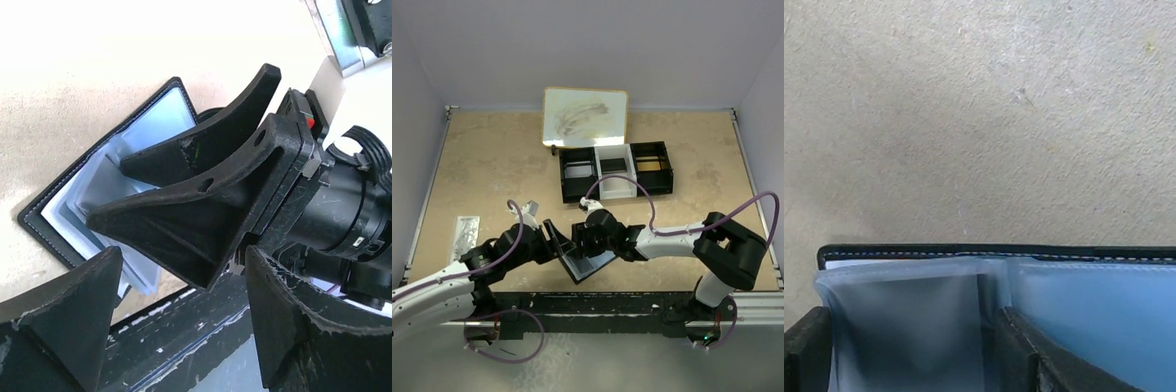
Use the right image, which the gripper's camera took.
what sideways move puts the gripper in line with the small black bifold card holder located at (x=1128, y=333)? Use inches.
2.3 inches to the right.
